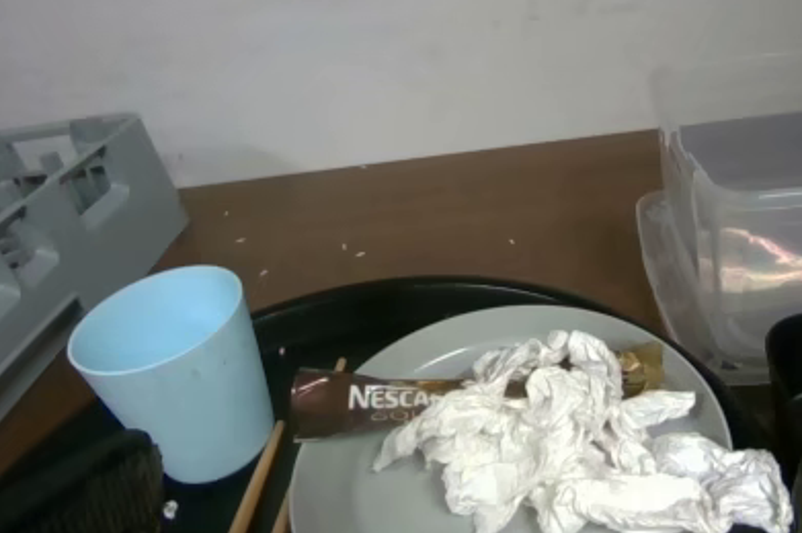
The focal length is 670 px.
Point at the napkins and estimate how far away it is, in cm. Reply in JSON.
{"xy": [583, 441], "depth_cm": 27.0}
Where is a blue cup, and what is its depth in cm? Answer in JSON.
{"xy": [177, 365], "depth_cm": 27.6}
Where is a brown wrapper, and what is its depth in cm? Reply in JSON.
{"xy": [378, 398], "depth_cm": 29.5}
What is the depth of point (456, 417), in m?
0.28
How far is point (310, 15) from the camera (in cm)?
57.5
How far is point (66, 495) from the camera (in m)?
0.07
